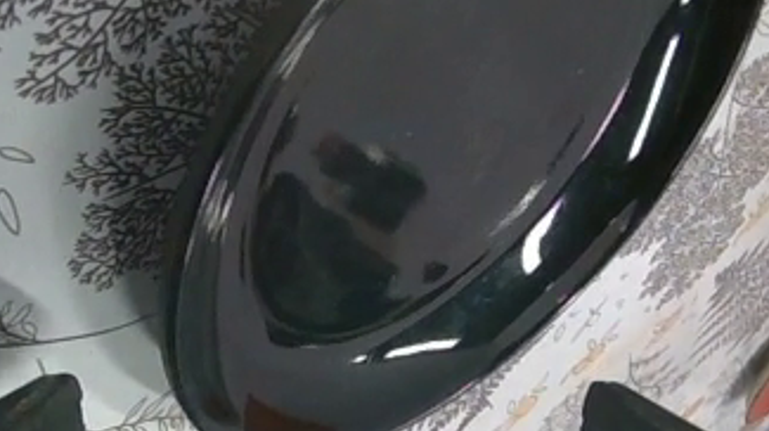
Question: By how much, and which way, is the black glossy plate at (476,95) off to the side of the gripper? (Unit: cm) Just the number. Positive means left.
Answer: -2.8

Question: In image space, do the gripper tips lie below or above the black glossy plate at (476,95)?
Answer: Below

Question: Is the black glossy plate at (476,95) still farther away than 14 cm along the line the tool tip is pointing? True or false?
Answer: False

